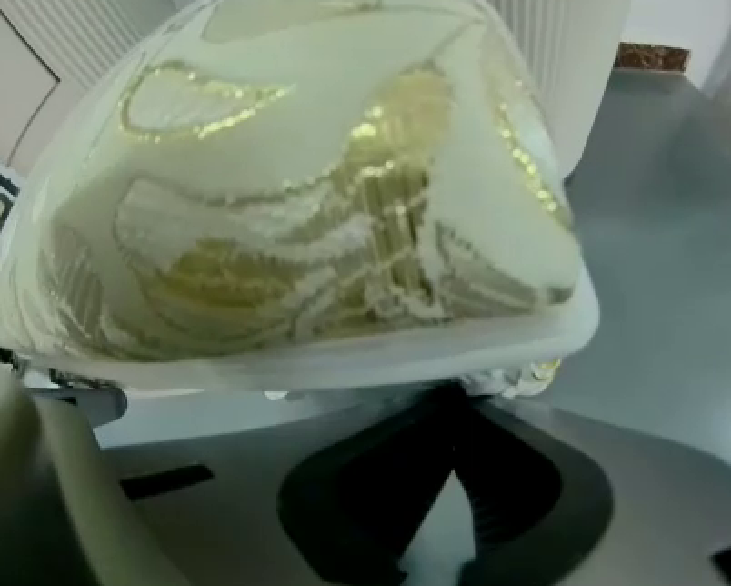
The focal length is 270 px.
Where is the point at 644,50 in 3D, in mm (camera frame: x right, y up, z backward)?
(820, 779, -360)

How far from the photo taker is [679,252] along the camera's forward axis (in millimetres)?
279

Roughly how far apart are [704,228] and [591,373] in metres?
0.409

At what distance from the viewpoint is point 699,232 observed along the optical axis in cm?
26.4

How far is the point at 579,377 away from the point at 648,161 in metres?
0.518

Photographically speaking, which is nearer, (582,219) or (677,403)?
(677,403)

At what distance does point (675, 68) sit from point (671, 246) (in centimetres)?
84.3

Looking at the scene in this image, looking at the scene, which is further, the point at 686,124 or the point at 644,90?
the point at 644,90

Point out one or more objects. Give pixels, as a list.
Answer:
- stool (306, 179)

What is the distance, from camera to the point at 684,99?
0.327 meters

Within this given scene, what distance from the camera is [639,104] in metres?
0.386

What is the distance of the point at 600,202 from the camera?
368mm

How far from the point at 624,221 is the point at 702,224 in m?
0.197

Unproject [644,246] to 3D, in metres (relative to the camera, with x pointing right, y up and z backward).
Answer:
(0.479, 0.071, -0.312)

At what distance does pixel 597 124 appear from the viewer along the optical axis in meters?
0.419

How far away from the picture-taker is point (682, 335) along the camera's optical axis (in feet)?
0.814

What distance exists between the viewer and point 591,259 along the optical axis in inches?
13.75

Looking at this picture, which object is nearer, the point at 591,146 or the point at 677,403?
the point at 677,403
